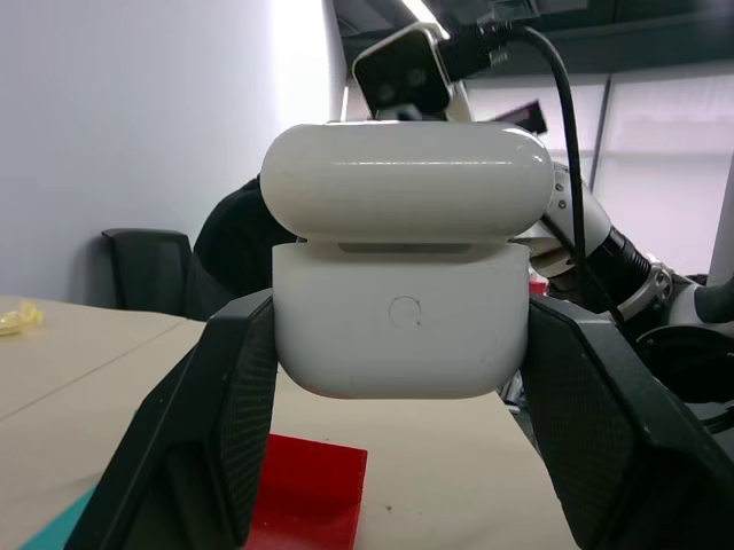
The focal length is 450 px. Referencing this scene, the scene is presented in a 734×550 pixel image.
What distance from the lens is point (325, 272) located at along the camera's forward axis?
0.085 m

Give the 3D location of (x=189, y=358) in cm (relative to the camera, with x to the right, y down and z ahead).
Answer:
(-2.8, 1.3, 7.1)

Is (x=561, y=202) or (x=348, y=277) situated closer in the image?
(x=348, y=277)

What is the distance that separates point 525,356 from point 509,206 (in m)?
0.033

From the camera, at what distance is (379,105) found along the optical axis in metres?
0.240

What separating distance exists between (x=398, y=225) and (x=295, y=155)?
2.2 centimetres

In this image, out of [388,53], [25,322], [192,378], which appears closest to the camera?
[192,378]

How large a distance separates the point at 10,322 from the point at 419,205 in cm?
64.9

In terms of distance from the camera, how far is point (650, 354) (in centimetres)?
28.3

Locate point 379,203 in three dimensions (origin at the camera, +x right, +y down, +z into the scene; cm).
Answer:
(0.2, -1.3, 7.7)

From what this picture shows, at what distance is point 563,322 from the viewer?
0.258ft

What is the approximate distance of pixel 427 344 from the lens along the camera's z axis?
0.084 m

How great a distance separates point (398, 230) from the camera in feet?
0.263

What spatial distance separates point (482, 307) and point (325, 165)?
1.54 inches

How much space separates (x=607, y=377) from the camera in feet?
0.208

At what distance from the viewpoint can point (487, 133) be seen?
78 mm

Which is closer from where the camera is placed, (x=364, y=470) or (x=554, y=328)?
(x=554, y=328)

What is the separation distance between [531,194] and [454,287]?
0.071 feet

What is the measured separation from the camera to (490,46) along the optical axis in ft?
0.694

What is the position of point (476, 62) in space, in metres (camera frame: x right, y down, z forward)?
(0.055, -0.106, 0.218)

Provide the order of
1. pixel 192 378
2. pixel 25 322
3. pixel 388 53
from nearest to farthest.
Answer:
pixel 192 378, pixel 388 53, pixel 25 322
